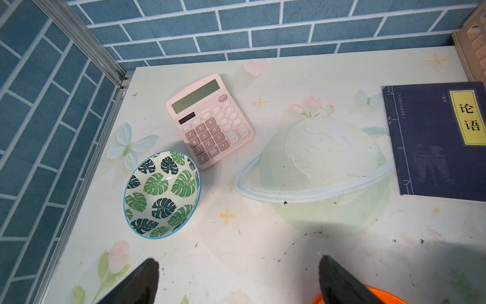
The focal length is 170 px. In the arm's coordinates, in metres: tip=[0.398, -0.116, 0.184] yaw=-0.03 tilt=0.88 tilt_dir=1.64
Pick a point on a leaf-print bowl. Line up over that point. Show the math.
Leaf-print bowl: at (162, 191)
Going straight down, the gripper lands at: (252, 247)
Error right in the picture ≈ -0.152 m
Error up in the picture ≈ 0.082 m
Picture right, in the arm's axes = (cos(yaw), sin(yaw)) = (cos(-0.03), sin(-0.03)) = (1.000, -0.030)
Picture up, in the arm's axes = (-sin(yaw), cos(yaw)) = (0.030, 1.000)
Move = error right × picture right + error up × picture up = -0.152 × (1.000, -0.030) + 0.082 × (0.030, 1.000) = (-0.150, 0.087) m
Target = tip + move = (0.398, -0.116) + (-0.150, 0.087) = (0.248, -0.029) m
Length of the move = √((-0.150)² + 0.087²) = 0.173 m
Lined up already (within 0.02 m)? 0.173 ≥ 0.02, so no
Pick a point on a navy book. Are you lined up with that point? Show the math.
Navy book: at (436, 117)
Going straight down, the gripper lands at: (252, 247)
Error right in the picture ≈ 0.300 m
Error up in the picture ≈ 0.176 m
Picture right, in the arm's axes = (cos(yaw), sin(yaw)) = (cos(-0.03), sin(-0.03)) = (1.000, -0.030)
Picture up, in the arm's axes = (-sin(yaw), cos(yaw)) = (0.030, 1.000)
Move = error right × picture right + error up × picture up = 0.300 × (1.000, -0.030) + 0.176 × (0.030, 1.000) = (0.305, 0.167) m
Target = tip + move = (0.398, -0.116) + (0.305, 0.167) = (0.703, 0.051) m
Length of the move = √(0.305² + 0.167²) = 0.348 m
Lined up (within 0.02 m)? 0.348 ≥ 0.02, so no
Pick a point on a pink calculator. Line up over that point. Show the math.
Pink calculator: at (213, 126)
Going straight down, the gripper lands at: (252, 247)
Error right in the picture ≈ -0.064 m
Error up in the picture ≈ 0.190 m
Picture right, in the arm's axes = (cos(yaw), sin(yaw)) = (cos(-0.03), sin(-0.03)) = (1.000, -0.030)
Picture up, in the arm's axes = (-sin(yaw), cos(yaw)) = (0.030, 1.000)
Move = error right × picture right + error up × picture up = -0.064 × (1.000, -0.030) + 0.190 × (0.030, 1.000) = (-0.058, 0.192) m
Target = tip + move = (0.398, -0.116) + (-0.058, 0.192) = (0.340, 0.076) m
Length of the move = √((-0.058)² + 0.192²) = 0.201 m
Lined up already (within 0.02 m)? 0.201 ≥ 0.02, so no
